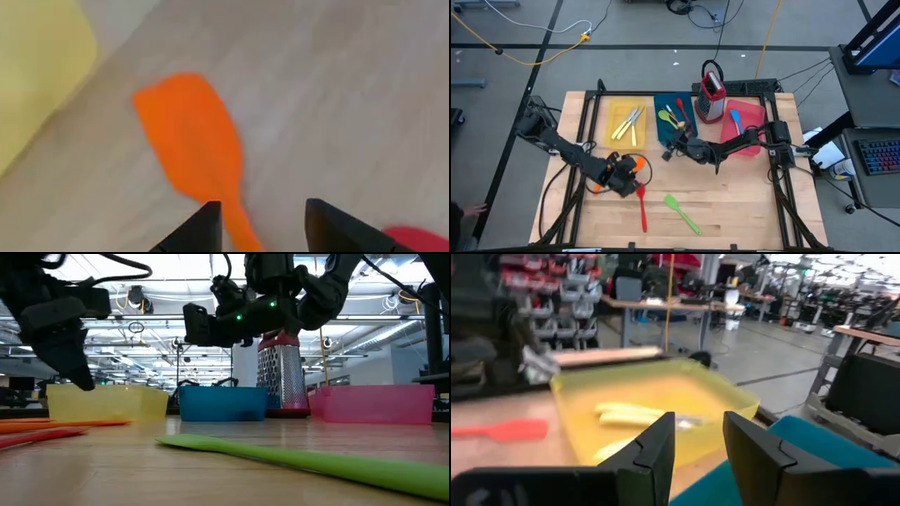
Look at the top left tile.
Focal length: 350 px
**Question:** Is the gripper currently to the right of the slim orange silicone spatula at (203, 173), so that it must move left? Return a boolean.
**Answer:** True

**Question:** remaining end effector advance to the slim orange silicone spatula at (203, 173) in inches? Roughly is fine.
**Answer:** 2 in.

